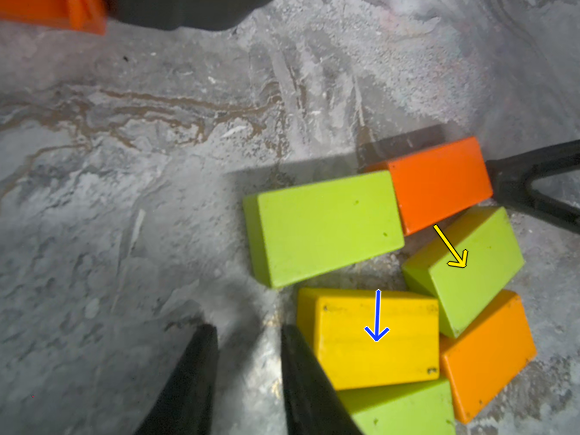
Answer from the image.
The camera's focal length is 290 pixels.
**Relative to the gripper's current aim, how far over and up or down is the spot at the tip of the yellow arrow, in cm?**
Right 9.0 cm, up 0.3 cm.

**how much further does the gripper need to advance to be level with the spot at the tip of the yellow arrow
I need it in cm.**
3.0 cm.

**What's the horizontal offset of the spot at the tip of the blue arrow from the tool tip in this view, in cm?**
Right 4.4 cm.

